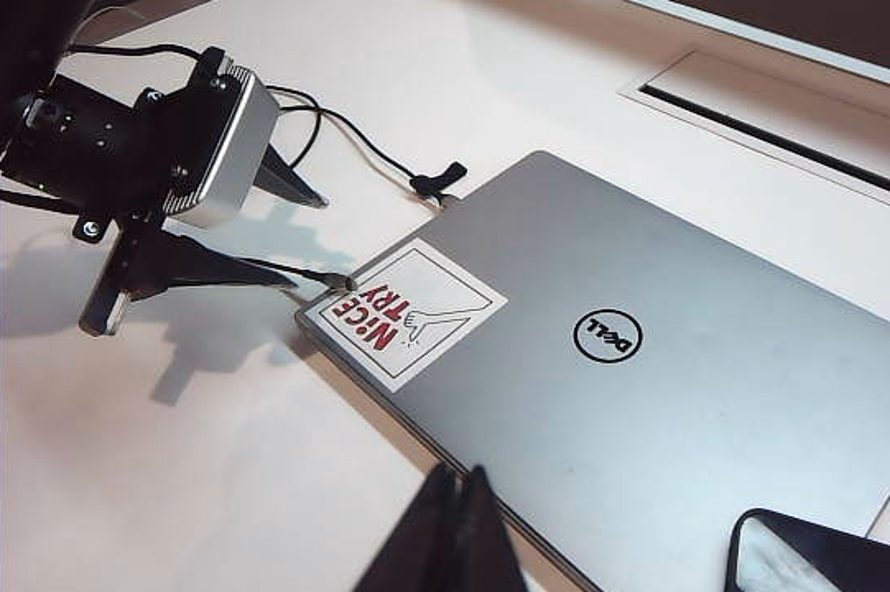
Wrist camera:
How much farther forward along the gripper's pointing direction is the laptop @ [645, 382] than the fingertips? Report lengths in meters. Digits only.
0.240
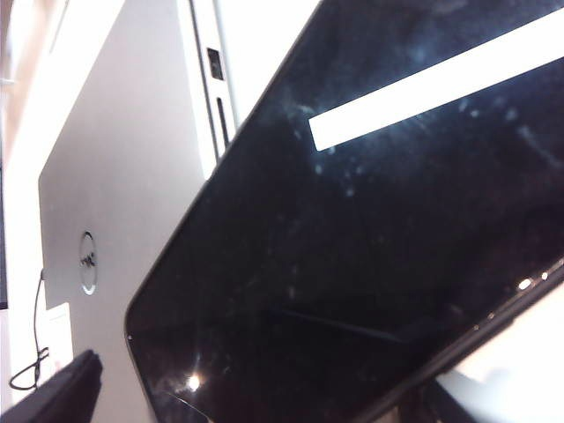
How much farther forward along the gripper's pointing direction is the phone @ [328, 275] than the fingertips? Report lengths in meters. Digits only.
0.010
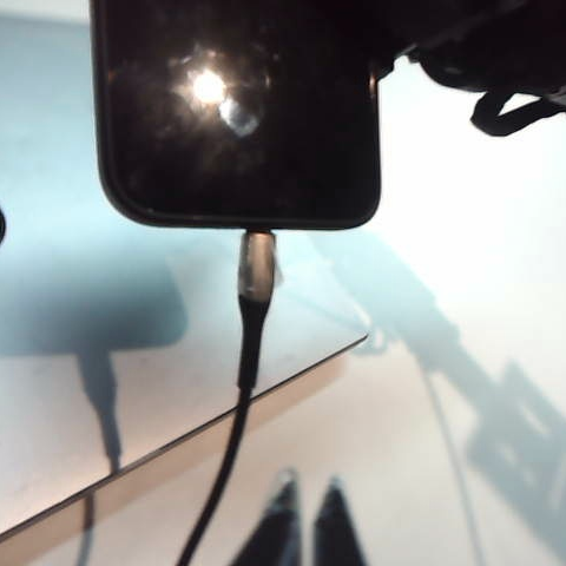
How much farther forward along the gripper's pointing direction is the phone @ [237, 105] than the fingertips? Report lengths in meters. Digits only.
0.082
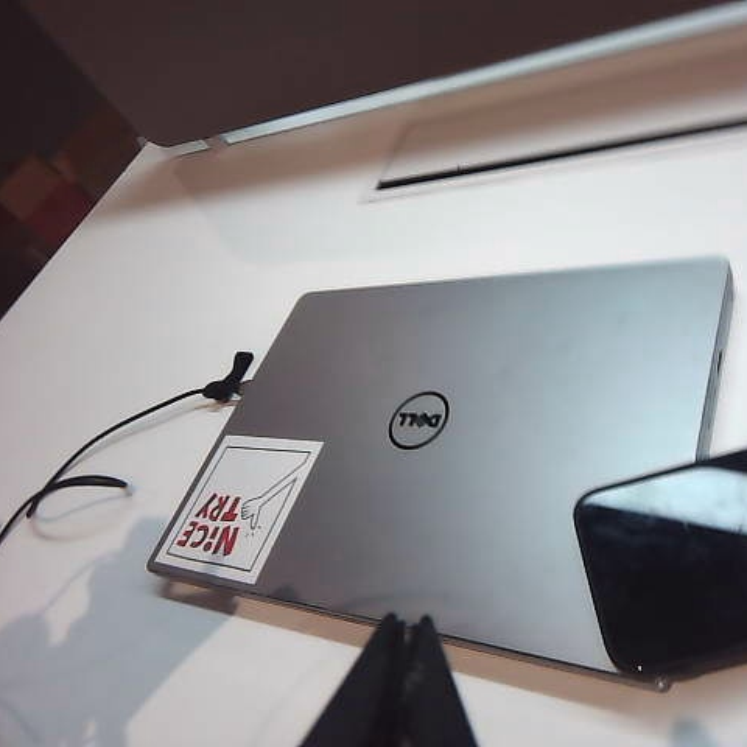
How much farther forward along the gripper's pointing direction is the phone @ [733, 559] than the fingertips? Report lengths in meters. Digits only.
0.139
